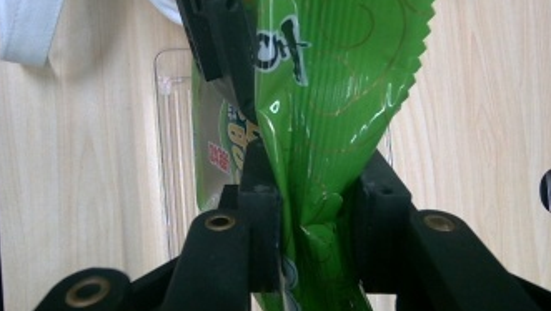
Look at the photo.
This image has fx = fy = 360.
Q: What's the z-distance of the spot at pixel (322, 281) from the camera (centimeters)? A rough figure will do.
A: About 8 cm from the camera.
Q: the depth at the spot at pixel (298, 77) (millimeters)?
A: 71 mm from the camera.
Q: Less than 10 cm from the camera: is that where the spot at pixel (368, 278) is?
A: Yes.
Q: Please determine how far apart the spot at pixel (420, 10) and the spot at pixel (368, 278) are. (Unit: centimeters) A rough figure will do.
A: Around 6 cm.
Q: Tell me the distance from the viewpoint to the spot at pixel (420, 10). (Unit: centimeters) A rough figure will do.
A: About 6 cm.
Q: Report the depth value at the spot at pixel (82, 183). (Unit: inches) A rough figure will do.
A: It's about 11 in away.
